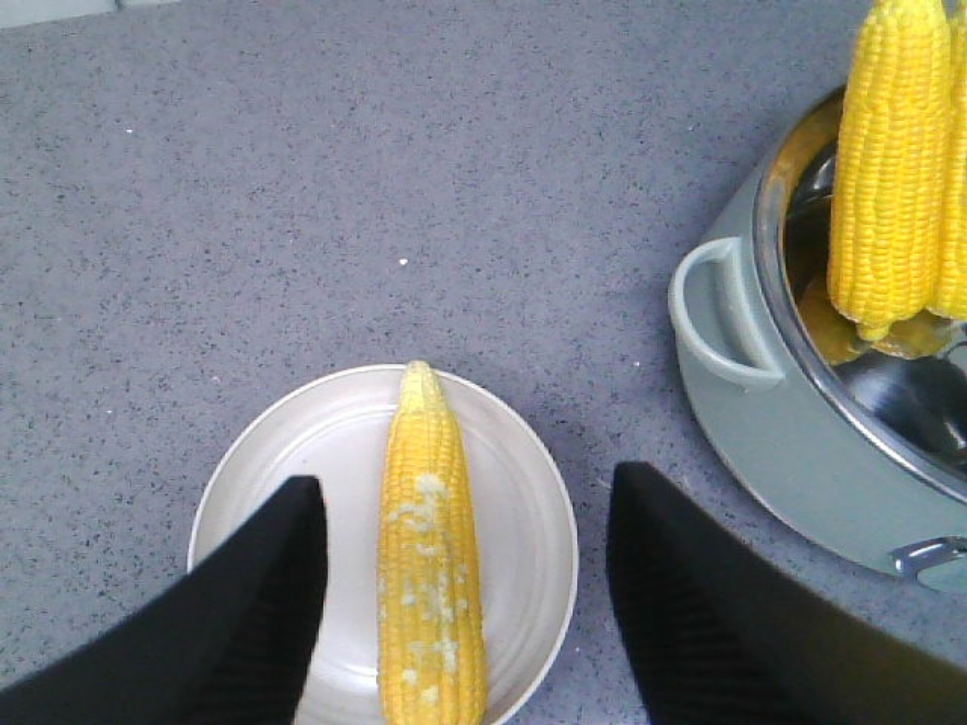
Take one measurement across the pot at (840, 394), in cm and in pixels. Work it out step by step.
True size ≈ 20.6 cm
Opposite edges: (737, 191), (939, 588)
Size in the image = √((939 − 737)² + (588 − 191)²) = 445 px
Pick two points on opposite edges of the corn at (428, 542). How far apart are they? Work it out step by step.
True size ≈ 4.7 cm
Opposite edges: (380, 542), (475, 542)
Size in the image = 475 − 380 = 95 px
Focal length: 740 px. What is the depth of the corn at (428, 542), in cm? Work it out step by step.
Depth = focal length × true size ÷ size in the image = 740 × 4.7 ÷ 95 = 36.6 cm
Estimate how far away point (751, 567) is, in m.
0.09
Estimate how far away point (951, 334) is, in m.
0.41
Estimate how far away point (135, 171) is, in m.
0.50
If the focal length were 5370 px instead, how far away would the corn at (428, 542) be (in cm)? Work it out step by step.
Depth = focal length × true size ÷ size in the image = 5370 × 4.7 ÷ 95 = 265.7 cm
